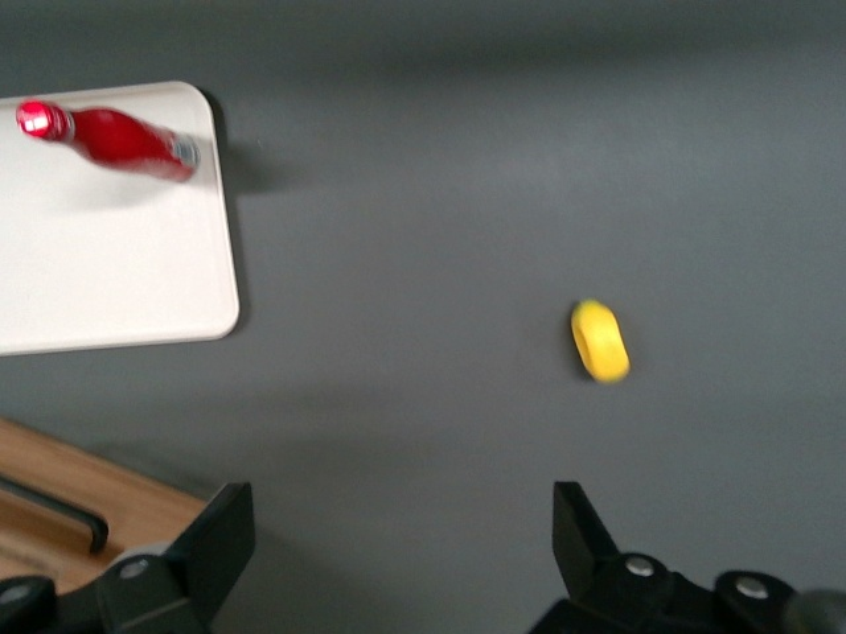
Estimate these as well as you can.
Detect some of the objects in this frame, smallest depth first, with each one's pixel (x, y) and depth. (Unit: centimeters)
red bottle: [114, 139], 41.2 cm
yellow computer mouse: [600, 348], 51.0 cm
white tray: [91, 255], 55.4 cm

